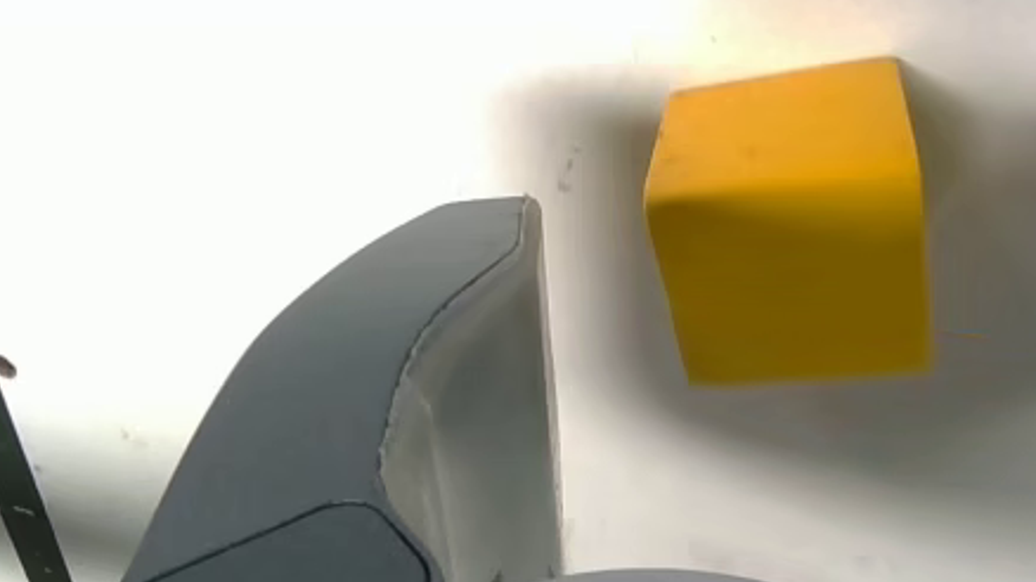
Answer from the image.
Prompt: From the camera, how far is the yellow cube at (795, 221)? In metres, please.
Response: 0.138 m

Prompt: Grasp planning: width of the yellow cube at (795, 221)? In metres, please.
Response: 0.040 m

